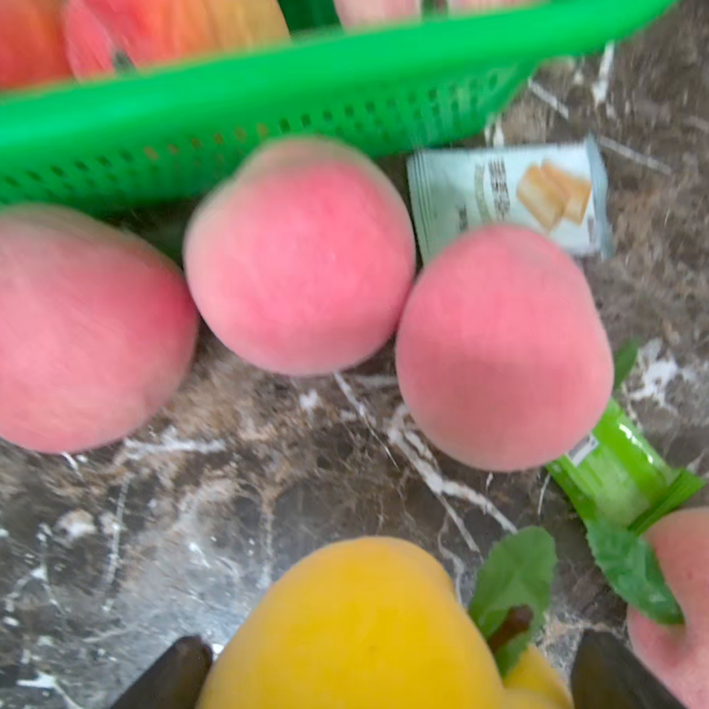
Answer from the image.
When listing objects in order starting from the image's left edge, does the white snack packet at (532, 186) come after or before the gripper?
after
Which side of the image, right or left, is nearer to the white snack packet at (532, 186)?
right
